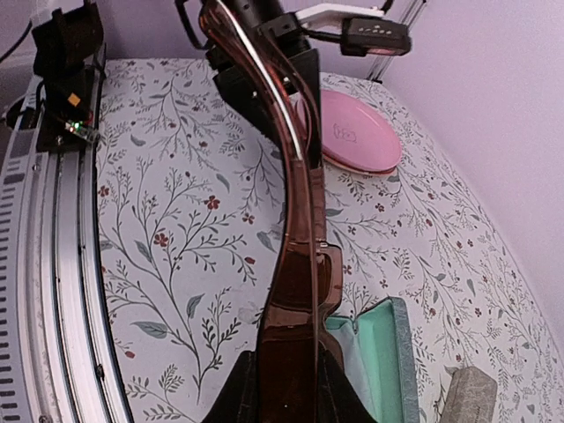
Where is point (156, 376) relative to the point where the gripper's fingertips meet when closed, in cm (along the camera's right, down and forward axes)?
(-11.0, 9.0, 12.1)

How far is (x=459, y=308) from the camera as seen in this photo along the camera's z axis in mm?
376

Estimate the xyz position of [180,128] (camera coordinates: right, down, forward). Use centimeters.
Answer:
(-14.4, -11.4, 39.5)

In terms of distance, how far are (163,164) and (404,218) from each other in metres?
0.361

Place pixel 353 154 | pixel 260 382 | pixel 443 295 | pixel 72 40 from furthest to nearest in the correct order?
pixel 353 154
pixel 443 295
pixel 72 40
pixel 260 382

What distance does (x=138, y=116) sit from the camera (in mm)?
382

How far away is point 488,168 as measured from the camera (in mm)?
576

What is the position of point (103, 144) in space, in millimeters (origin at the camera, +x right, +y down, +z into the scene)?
(-231, -84, 333)

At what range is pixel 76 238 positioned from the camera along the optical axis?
25.5 centimetres

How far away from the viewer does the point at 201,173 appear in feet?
1.188

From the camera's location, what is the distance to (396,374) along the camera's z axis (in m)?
0.211

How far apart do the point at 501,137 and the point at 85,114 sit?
0.784 metres

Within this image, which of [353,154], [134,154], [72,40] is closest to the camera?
[72,40]

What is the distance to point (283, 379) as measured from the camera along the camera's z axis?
0.074m

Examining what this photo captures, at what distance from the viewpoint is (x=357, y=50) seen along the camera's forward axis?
0.636 feet

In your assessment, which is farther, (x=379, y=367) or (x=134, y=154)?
(x=134, y=154)

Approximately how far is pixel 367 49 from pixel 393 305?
0.206m

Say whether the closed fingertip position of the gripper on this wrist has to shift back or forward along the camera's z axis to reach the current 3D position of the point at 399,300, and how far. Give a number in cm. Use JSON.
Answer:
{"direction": "forward", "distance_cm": 15.0}

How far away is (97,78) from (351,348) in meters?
0.518

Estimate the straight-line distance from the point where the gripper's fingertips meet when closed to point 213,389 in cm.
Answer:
17.9

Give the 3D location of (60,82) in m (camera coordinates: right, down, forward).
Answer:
(-0.278, -0.159, 0.280)

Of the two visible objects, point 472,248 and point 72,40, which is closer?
point 72,40

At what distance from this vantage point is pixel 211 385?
0.742 feet

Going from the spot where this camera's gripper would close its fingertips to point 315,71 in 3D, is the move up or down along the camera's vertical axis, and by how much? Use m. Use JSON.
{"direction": "up", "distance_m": 0.136}

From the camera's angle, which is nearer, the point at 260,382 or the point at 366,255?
the point at 260,382

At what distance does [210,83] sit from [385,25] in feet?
1.243

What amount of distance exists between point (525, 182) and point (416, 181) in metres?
0.272
